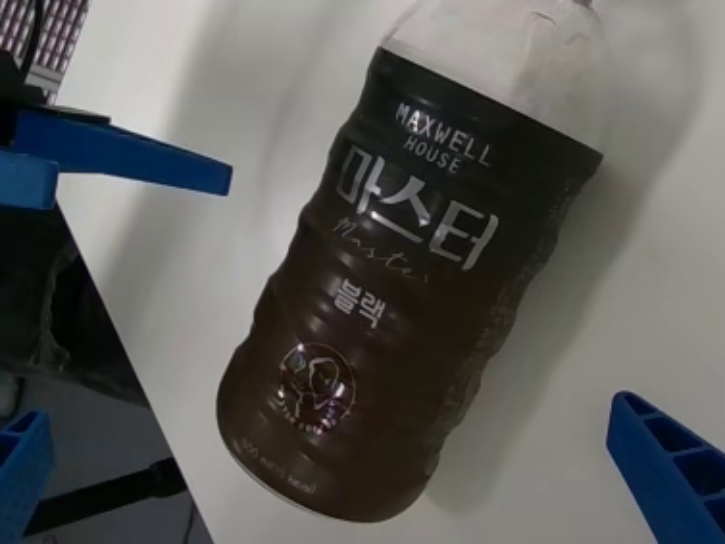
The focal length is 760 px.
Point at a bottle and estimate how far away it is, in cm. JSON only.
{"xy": [468, 147], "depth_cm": 18.4}
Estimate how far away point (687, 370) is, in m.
0.18
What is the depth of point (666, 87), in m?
0.21
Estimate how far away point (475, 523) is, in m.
0.22
